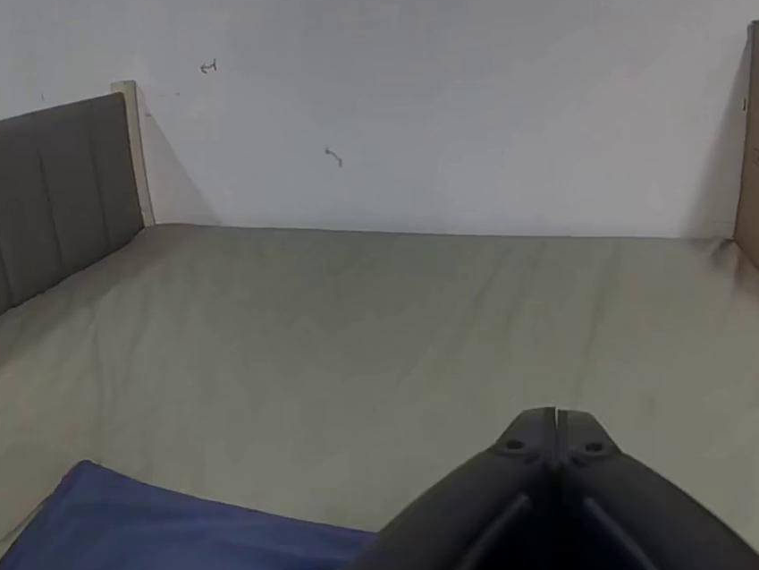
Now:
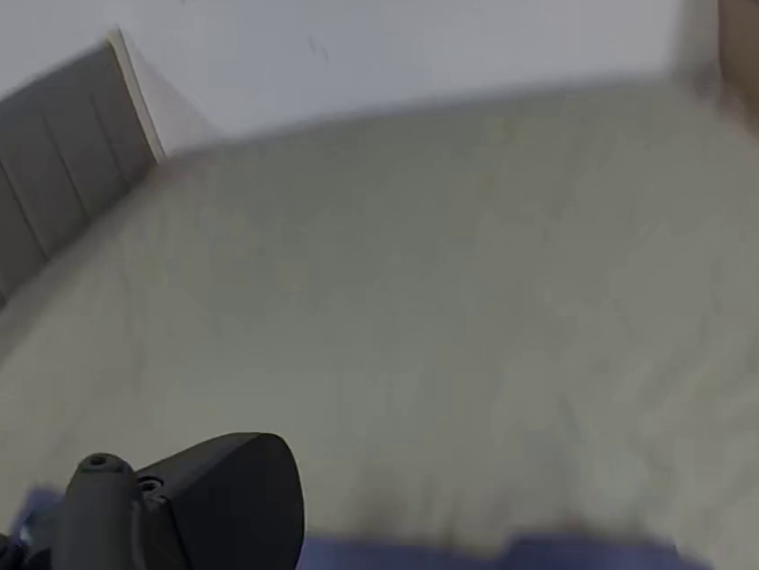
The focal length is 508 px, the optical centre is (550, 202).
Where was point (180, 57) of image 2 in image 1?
[190, 127]
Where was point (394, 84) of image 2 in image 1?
[406, 207]
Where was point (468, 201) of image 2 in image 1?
[484, 362]
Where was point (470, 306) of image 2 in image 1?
hidden
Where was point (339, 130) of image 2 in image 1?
[343, 245]
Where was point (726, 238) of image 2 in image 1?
[751, 436]
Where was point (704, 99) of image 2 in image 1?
[721, 271]
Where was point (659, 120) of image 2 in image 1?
[678, 293]
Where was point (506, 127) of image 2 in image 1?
[522, 279]
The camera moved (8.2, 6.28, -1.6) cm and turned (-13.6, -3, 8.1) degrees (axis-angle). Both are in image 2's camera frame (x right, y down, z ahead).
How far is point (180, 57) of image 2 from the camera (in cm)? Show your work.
Same point in image 1: (190, 127)
Lens distortion: too large to triangulate
Depth by eye ~ 105.7 cm
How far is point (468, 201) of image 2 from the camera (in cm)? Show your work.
Same point in image 1: (484, 362)
Lens distortion: small
Without the rotation = (484, 362) rotated by (13.6, 3, -8.1) degrees = (527, 242)
Disparity in x = 527 - 468 = 59 px
Pixels from centre = 527 - 550 = -23 px
Depth = (focal length * move right - pixels from centre * move ahead) / disparity = (508 * 8.2 - (-23) * (-1.6)) / 59 = (4165.6 - 36.8) / 59 = 4128.8 / 59 = 70.0 cm
